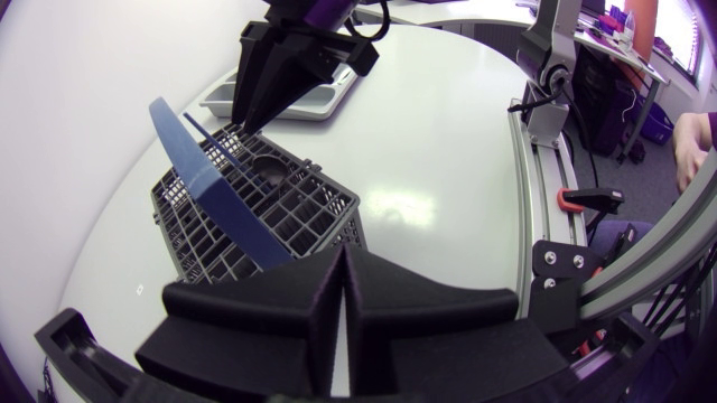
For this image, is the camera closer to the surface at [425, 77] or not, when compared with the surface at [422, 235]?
no
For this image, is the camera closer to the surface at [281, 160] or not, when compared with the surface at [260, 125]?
no
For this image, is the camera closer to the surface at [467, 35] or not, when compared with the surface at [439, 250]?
no
